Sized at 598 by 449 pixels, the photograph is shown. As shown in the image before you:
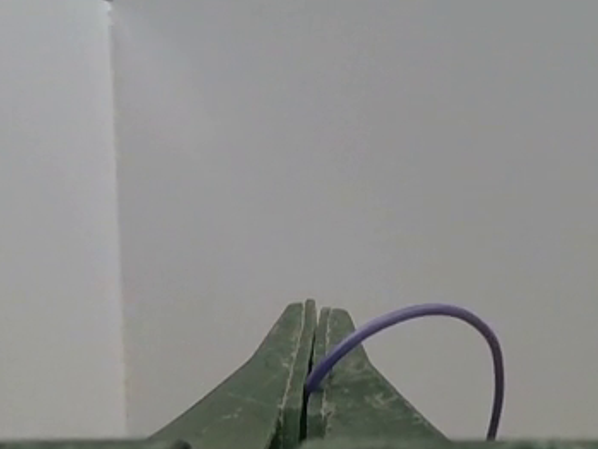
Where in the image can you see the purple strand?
(444, 311)

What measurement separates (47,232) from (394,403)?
57.8cm

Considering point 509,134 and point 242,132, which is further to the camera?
point 242,132

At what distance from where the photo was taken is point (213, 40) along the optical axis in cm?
61.1

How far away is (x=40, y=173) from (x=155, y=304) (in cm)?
15.8

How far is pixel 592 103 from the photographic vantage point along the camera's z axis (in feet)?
1.710

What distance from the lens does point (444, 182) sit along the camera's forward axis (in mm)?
562

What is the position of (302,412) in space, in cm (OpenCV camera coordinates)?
(0.1, 2.5, 8.7)

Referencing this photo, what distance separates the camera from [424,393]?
58.3 cm

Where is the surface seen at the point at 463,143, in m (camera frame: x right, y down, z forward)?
(0.138, -0.068, 0.555)

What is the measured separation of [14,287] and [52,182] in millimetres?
100

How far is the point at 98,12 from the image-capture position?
2.200 ft

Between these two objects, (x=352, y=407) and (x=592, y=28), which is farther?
(x=592, y=28)

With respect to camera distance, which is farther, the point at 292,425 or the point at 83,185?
the point at 83,185

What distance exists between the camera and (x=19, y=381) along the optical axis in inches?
22.93

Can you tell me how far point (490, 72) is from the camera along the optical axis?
0.543 metres

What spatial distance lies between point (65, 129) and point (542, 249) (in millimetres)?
439

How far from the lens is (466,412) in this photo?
0.574m
